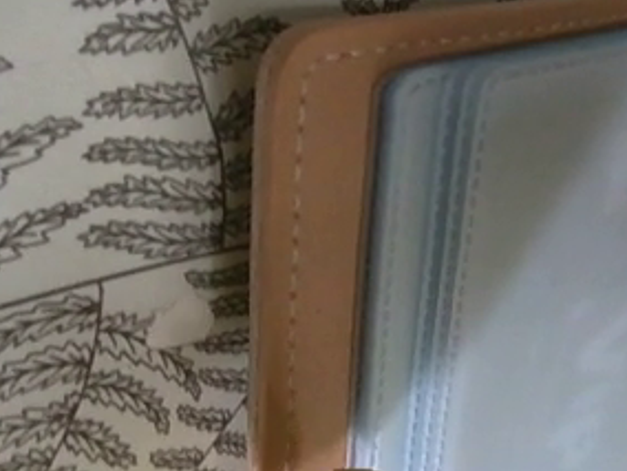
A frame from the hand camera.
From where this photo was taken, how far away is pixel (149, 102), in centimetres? 7.7 cm
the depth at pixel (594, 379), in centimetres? 12.2 cm
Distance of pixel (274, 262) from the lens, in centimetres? 8.5 cm
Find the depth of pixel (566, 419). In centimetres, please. 12.1 cm
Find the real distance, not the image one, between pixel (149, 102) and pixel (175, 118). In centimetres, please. 0.3 cm
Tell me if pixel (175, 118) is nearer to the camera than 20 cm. yes
